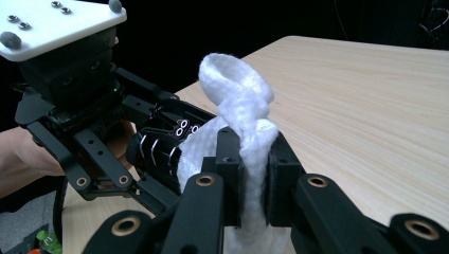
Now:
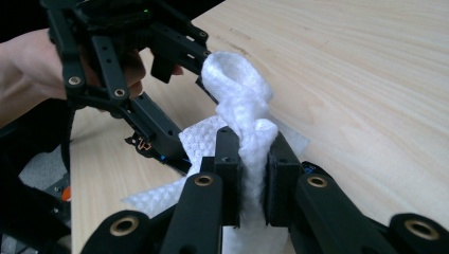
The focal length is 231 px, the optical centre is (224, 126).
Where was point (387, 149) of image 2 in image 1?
hidden
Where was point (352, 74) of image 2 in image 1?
[313, 142]
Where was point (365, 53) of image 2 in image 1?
[323, 125]
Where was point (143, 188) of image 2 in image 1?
hidden
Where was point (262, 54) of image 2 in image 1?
hidden
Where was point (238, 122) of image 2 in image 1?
moved
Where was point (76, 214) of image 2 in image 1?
out of view
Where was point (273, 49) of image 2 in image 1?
hidden
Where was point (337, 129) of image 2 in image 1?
hidden
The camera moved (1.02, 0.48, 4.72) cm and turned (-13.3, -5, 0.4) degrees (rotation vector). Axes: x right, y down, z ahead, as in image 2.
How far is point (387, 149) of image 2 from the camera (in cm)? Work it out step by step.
Match in image 1: hidden, so can't triangulate
Depth ≈ 16.7 cm
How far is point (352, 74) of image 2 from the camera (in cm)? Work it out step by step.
Match in image 1: (313, 142)
Lens distortion: small
Without the rotation = (313, 142) rotated by (13.3, 5, -0.4) degrees = (338, 87)
Shift in x = 338 - 352 = -14 px
Pixels from centre = 338 - 224 = 114 px
Depth = (focal length × move right - pixels from centre × move ahead) / shift = (231 × 1.02 - 114 × 4.72) / (-14) = (235.62 - 538.08) / (-14) = -302.46 / (-14) = 21.6 cm
